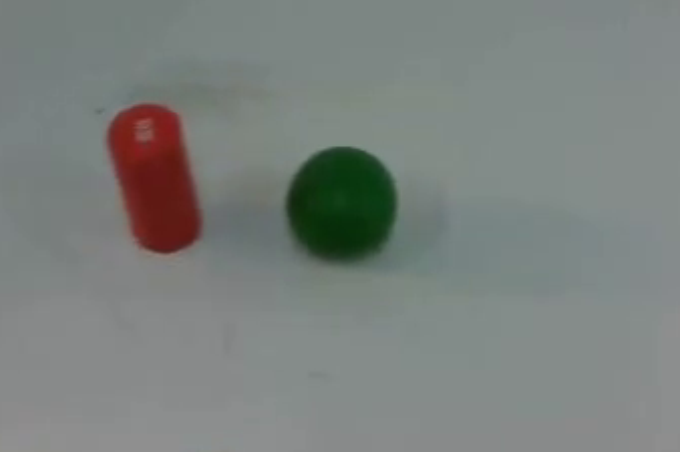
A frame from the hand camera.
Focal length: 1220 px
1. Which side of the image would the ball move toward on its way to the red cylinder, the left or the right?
left
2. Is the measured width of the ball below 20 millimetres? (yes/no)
no
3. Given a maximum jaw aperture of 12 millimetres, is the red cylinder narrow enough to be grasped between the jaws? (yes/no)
no
